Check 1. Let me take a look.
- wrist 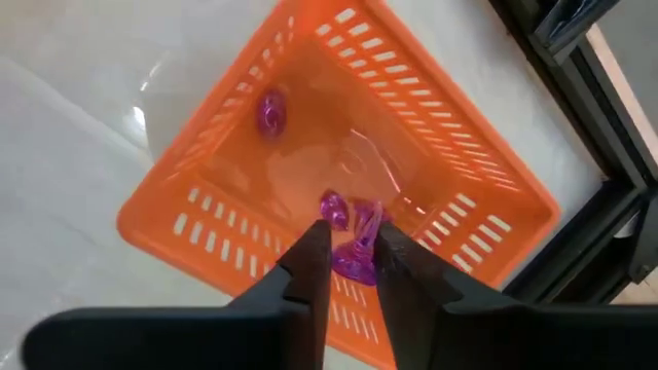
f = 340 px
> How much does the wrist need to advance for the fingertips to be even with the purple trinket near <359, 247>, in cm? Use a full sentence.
The forward distance from the fingertips along the gripper's axis to the purple trinket near <359, 247> is 7.2 centimeters.
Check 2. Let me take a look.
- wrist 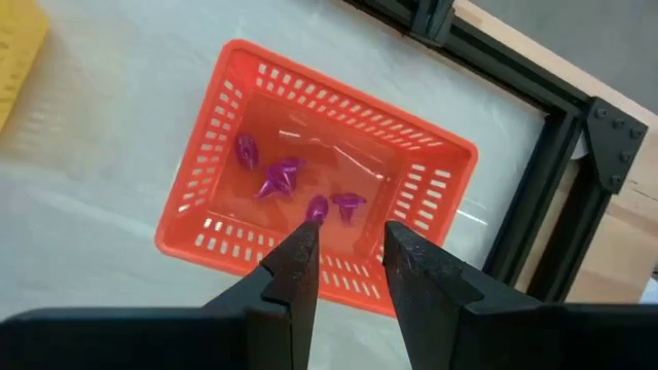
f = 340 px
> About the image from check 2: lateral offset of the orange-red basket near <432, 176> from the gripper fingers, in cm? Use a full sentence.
Relative to the jaws, the side-to-side position of the orange-red basket near <432, 176> is 5.8 centimeters right.
